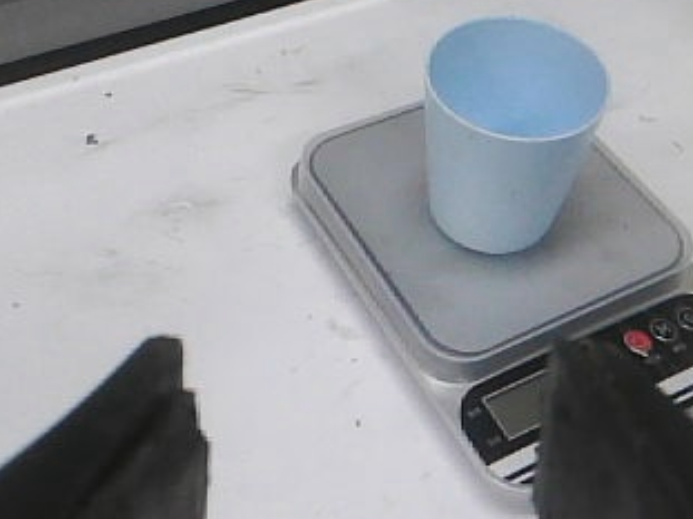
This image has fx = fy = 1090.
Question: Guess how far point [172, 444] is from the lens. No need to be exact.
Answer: 11 centimetres, roughly.

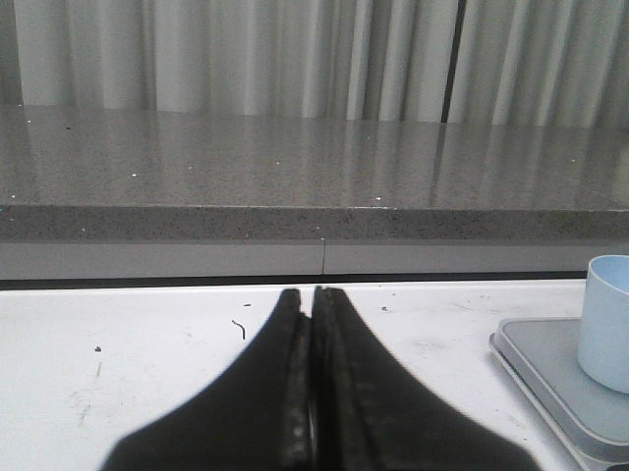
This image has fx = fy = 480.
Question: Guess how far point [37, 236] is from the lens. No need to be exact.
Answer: 50 centimetres, roughly.

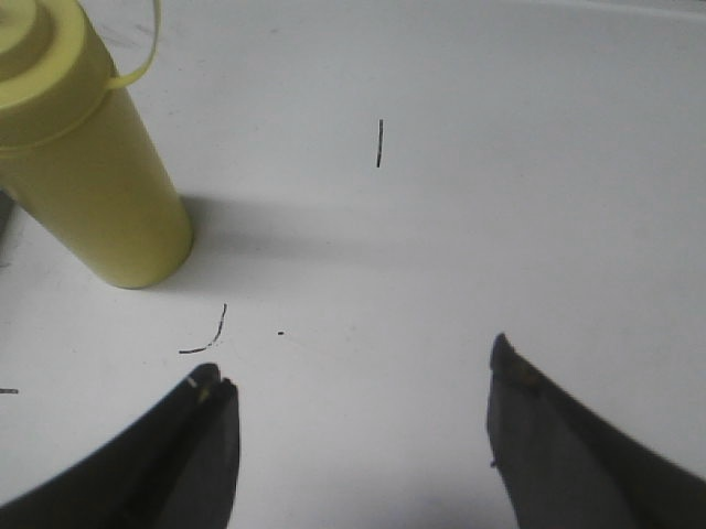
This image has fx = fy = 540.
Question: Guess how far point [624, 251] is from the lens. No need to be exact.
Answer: 35 centimetres, roughly.

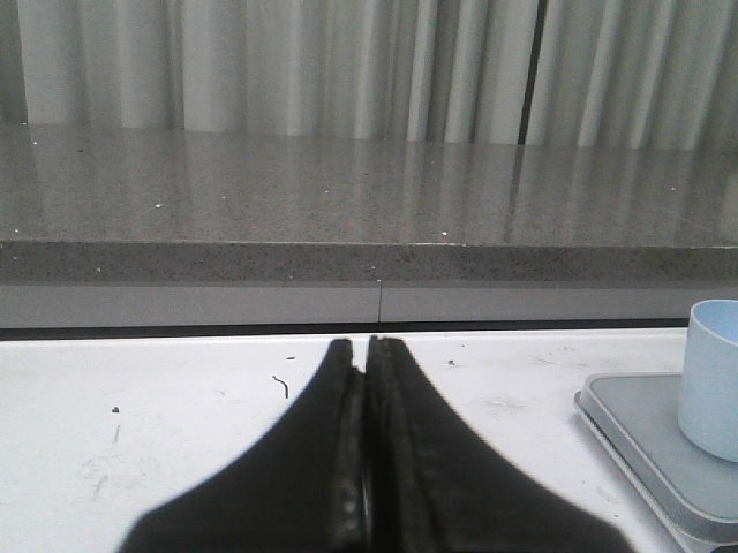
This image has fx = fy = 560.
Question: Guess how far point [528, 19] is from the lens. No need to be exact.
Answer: 114 centimetres, roughly.

